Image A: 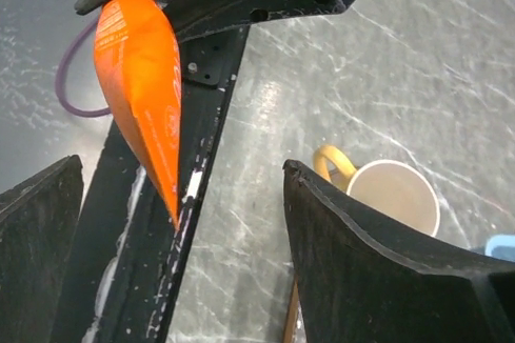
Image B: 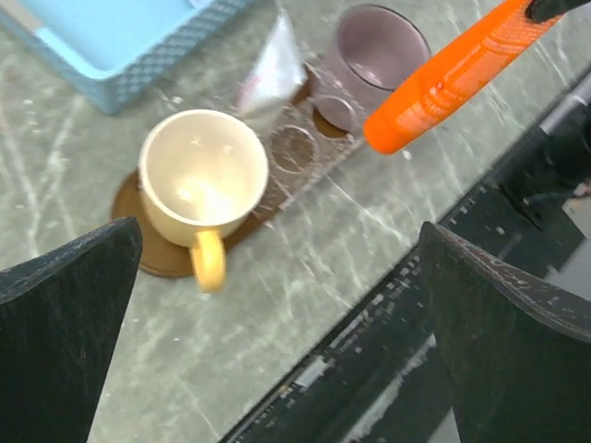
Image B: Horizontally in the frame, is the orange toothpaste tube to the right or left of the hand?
right

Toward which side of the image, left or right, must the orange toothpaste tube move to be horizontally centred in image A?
right

